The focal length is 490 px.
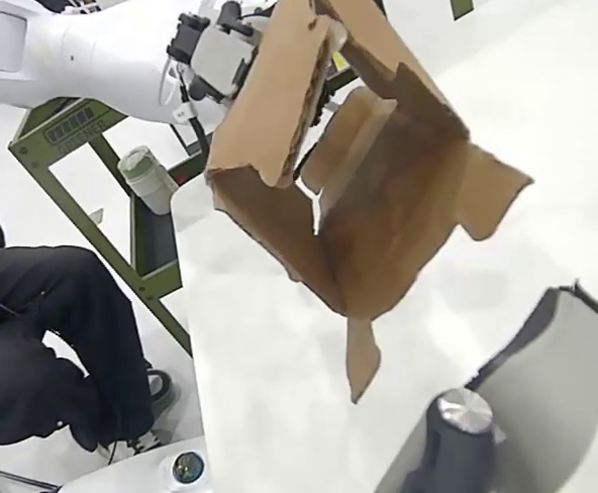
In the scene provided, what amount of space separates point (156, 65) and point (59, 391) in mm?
662

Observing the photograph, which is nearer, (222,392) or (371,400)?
(371,400)

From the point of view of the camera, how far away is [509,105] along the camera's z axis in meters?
0.55

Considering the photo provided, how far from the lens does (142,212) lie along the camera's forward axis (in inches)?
39.85

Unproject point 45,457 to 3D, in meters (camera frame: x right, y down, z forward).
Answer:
(-0.673, 0.564, 1.157)

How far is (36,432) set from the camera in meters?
0.77

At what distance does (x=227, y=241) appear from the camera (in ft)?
1.97

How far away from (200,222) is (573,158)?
423mm

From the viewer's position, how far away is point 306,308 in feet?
1.56

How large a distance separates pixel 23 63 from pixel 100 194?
1.91 m

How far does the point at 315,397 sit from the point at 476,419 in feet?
1.12

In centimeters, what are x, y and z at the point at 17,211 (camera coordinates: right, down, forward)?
(-154.4, -18.7, 241.9)

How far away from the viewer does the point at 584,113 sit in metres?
0.50

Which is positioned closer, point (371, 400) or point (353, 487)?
point (353, 487)

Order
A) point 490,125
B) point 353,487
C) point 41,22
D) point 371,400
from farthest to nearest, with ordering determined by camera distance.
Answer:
point 490,125
point 41,22
point 371,400
point 353,487

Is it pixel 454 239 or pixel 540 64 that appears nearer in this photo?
pixel 454 239

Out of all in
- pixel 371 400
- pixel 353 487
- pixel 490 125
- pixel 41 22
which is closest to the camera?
pixel 353 487

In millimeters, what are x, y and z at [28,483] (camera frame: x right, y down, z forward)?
(-565, 500, 900)

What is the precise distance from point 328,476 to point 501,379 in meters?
0.31

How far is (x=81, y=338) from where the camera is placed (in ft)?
2.93

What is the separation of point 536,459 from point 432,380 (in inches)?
12.16

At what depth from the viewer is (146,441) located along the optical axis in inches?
40.25

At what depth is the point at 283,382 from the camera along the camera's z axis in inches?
16.84
